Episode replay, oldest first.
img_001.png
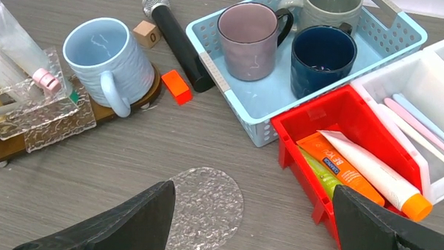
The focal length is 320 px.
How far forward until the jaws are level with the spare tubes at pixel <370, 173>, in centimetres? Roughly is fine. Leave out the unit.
14
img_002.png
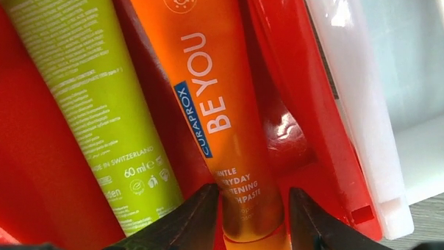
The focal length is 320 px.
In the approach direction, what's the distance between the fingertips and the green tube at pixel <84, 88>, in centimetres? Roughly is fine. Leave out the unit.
2
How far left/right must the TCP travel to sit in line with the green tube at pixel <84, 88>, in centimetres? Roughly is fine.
left: 7
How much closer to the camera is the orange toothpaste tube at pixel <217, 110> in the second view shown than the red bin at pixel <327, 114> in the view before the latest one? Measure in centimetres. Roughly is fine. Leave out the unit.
32
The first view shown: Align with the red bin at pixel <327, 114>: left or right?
right
